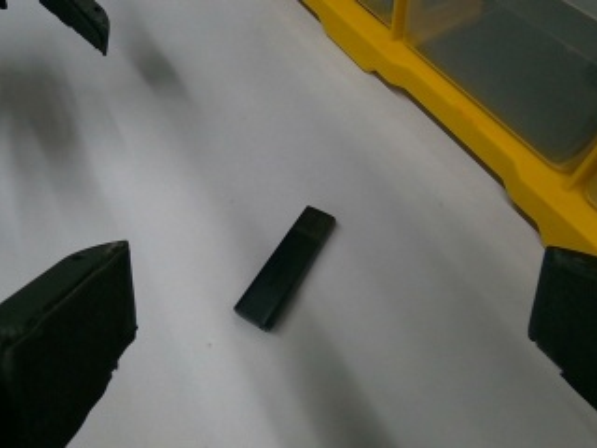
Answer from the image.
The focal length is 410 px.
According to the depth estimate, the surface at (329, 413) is 15.7 cm from the camera.
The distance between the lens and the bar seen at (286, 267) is 18.0 cm.
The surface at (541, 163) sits 17.9 cm from the camera.
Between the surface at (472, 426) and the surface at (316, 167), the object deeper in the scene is the surface at (316, 167).
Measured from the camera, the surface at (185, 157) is 23.2 cm away.
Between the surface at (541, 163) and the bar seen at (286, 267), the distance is 12.1 cm.
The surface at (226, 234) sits 20.3 cm from the camera.
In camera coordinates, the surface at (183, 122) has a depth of 24.7 cm.
